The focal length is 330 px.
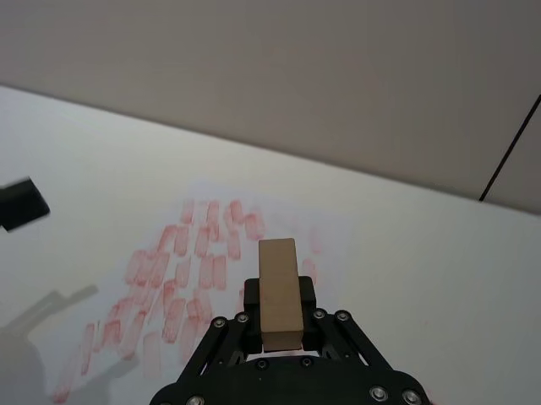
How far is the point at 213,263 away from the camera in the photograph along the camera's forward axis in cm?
32.6

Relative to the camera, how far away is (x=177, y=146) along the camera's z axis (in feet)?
1.561

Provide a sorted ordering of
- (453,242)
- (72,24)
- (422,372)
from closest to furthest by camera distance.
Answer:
(422,372) → (453,242) → (72,24)

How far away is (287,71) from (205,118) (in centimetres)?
14.8

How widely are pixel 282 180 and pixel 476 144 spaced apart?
226 millimetres

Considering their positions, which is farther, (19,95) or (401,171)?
(19,95)

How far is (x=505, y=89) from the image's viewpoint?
0.330 m

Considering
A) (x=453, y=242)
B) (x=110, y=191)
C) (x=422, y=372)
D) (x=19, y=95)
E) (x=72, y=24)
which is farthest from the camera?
(x=19, y=95)

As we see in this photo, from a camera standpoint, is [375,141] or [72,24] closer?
[375,141]

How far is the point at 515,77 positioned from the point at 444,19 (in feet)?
0.294

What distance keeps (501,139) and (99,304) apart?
437 mm

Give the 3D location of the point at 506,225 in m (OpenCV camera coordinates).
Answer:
(0.270, 0.026, 0.377)

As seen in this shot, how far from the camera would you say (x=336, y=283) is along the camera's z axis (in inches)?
12.40

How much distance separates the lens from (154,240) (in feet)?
1.131

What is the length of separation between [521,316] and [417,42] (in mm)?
279

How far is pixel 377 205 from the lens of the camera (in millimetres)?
396

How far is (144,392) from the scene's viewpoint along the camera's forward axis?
241 mm

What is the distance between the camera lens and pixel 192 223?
365 mm

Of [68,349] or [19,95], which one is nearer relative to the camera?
[68,349]

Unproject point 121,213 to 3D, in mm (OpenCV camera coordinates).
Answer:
(-167, 12, 371)

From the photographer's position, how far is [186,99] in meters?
0.482

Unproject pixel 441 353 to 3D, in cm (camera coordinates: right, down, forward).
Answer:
(14.0, 12.4, 27.0)

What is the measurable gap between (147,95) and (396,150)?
0.369 meters
